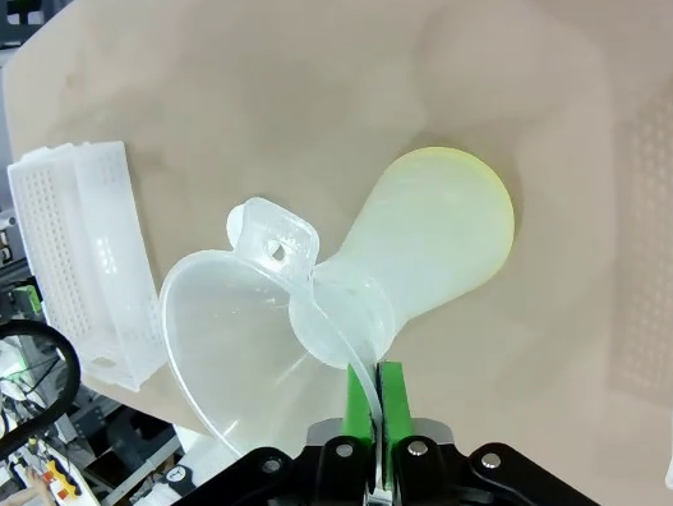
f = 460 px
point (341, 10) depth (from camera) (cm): 31.2
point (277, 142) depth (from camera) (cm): 37.6
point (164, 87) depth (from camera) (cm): 41.9
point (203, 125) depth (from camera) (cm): 40.9
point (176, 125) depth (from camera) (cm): 42.6
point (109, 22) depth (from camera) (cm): 43.1
